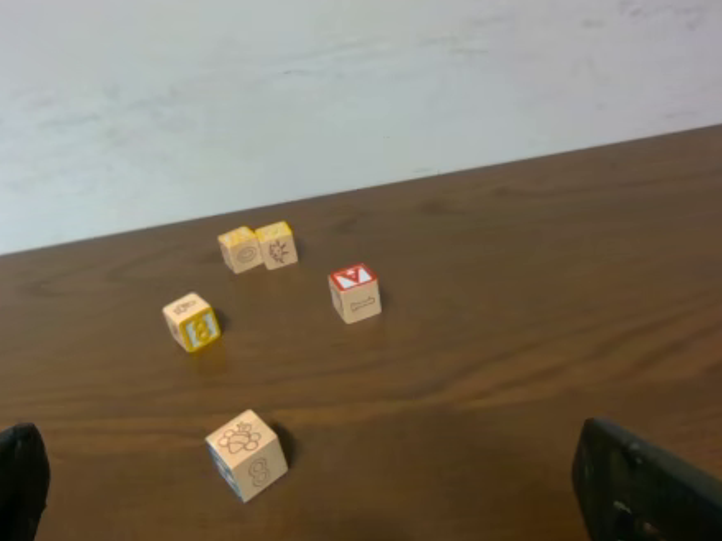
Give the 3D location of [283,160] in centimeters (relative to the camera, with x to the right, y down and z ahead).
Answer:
(-8.6, -12.1, 58.2)

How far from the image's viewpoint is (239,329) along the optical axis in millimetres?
412

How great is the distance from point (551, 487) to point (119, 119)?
51.7 centimetres

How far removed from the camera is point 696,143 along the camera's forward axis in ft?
1.867

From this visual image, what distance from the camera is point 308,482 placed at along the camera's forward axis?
285 mm

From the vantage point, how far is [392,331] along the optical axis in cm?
38.5

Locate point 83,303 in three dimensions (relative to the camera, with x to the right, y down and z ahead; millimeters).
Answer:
(-264, 31, 479)

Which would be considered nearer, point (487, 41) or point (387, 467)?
point (387, 467)

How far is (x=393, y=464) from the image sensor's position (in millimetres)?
289

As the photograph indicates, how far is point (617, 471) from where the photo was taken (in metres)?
0.088

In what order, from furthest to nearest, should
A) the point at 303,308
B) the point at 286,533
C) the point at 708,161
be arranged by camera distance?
1. the point at 708,161
2. the point at 303,308
3. the point at 286,533

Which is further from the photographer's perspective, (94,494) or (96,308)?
(96,308)

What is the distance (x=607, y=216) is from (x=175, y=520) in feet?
1.340

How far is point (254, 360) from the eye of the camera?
376 millimetres

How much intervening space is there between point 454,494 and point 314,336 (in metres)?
0.158

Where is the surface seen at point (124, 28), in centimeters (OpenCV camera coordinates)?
(-23.3, -23.8, 50.0)

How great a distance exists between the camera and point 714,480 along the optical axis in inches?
2.99

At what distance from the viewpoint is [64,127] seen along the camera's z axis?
0.540 m

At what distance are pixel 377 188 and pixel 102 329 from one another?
321 millimetres

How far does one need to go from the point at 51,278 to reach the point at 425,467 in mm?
448

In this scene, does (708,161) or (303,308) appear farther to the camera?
(708,161)

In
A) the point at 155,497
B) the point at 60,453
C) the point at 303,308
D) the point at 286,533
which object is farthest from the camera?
the point at 303,308

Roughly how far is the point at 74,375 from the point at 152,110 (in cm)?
29.3
